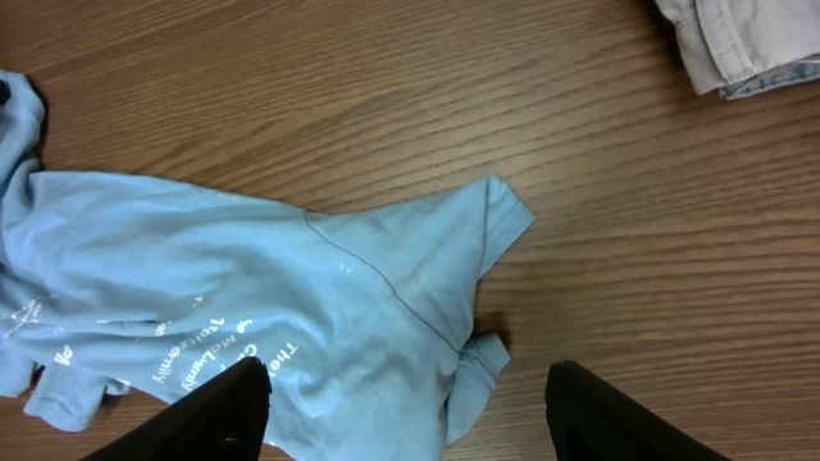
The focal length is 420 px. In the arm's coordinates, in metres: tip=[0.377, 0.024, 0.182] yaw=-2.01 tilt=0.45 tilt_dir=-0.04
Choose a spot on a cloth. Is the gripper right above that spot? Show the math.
Cloth: pixel (172, 277)
Spot straight below the gripper: (457, 280)
Gap right in the picture ~ -0.199 m
Gap up in the picture ~ -0.003 m
Picture right, in the arm's axes = (cos(yaw), sin(yaw)) = (cos(-2.01), sin(-2.01)) = (-0.425, -0.905)
Picture up, in the arm's axes = (-sin(yaw), cos(yaw)) = (0.905, -0.425)
Move = gap right * picture right + gap up * picture up = -0.199 * (-0.425, -0.905) + (-0.003) * (0.905, -0.425) = (0.082, 0.181) m
Target = tip + move = (0.377, 0.024) + (0.082, 0.181) = (0.459, 0.205) m
Length of the move = sqrt(0.082**2 + 0.181**2) = 0.199 m
Lined up (within 0.02 m)? 0.199 >= 0.02, so no
